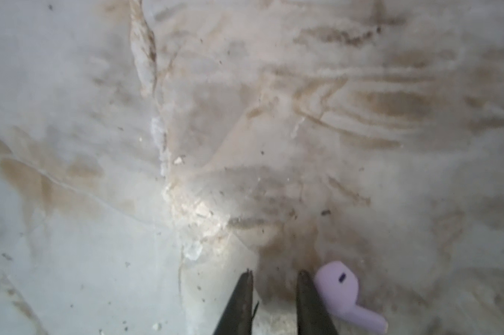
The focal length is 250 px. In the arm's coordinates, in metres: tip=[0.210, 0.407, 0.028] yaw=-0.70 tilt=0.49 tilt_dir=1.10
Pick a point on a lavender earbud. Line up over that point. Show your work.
Lavender earbud: at (337, 281)
Going straight down, the gripper lands at: (275, 275)
Error right in the picture ≈ 0.025 m
Error up in the picture ≈ 0.000 m
Picture right, in the arm's axes = (cos(yaw), sin(yaw)) = (cos(-0.70), sin(-0.70)) = (0.765, -0.644)
Picture up, in the arm's axes = (-sin(yaw), cos(yaw)) = (0.644, 0.765)
Move = error right * picture right + error up * picture up = 0.025 * (0.765, -0.644) + 0.000 * (0.644, 0.765) = (0.019, -0.016) m
New position = tip + move = (0.210, 0.407) + (0.019, -0.016) = (0.229, 0.391) m
Distance to move = sqrt(0.019^2 + (-0.016)^2) = 0.025 m
Lined up before the move (within 0.02 m)? 0.025 >= 0.02, so no
